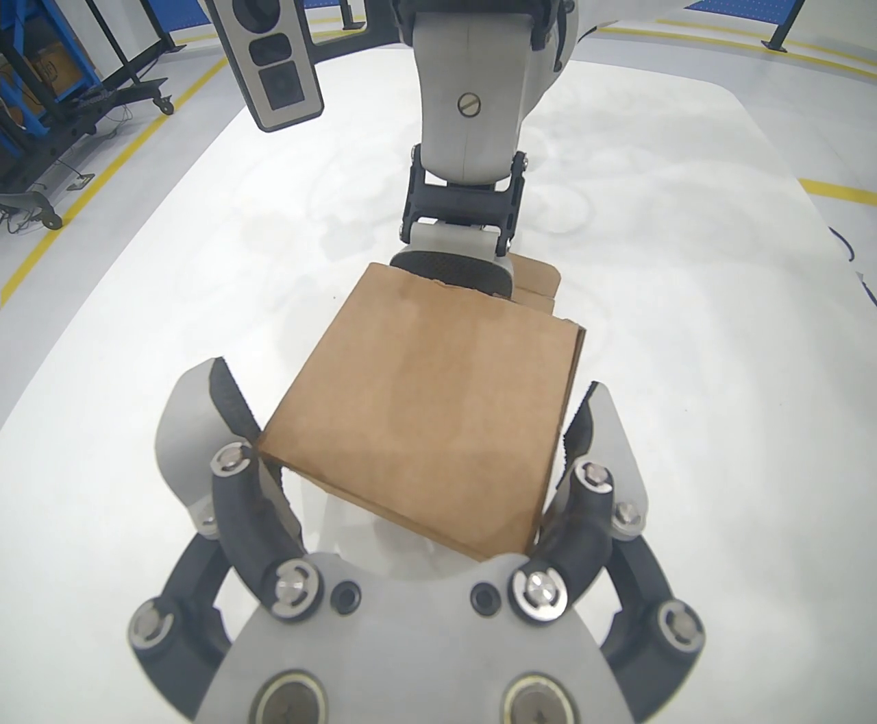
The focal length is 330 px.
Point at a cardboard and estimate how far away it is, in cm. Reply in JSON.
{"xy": [427, 406], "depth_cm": 9.5}
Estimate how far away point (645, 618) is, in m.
0.064
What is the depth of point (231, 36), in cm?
12.4
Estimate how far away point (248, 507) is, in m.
0.073
